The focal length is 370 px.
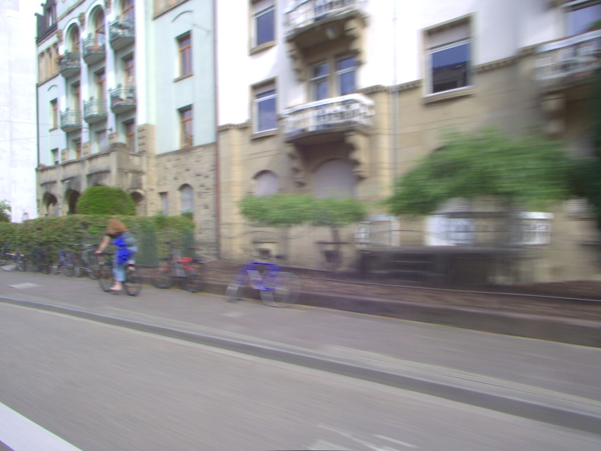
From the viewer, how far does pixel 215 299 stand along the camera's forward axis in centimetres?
766

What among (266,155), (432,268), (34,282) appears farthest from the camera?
(266,155)

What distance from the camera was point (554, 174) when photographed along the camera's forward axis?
5.42m

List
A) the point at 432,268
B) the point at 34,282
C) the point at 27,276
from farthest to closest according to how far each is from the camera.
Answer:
the point at 27,276, the point at 34,282, the point at 432,268

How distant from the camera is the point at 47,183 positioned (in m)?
22.9

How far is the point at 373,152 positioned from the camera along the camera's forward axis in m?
12.1

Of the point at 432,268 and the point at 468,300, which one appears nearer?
the point at 468,300

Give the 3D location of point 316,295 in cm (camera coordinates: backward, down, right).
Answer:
(-656, 120, 28)

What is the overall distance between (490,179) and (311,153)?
8.57 meters

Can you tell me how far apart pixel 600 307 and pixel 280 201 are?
664cm

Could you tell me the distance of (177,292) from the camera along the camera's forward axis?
28.1 ft

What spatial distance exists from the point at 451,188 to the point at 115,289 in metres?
7.21

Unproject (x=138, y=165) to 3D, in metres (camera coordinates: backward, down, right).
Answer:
(-19.30, -3.00, -8.38)

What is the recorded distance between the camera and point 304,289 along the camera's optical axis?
7.30 metres

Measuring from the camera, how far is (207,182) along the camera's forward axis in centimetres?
1738

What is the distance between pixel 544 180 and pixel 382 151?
687 cm

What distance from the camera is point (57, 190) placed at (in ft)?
73.3

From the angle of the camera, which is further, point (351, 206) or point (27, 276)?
point (27, 276)

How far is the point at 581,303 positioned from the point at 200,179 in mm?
15507

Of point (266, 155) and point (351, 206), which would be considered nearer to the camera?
point (351, 206)

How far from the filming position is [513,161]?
5.47 metres

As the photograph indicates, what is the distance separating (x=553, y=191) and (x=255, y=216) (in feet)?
20.0

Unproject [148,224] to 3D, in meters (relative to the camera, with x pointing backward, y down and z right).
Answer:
(-13.83, -0.04, -5.65)
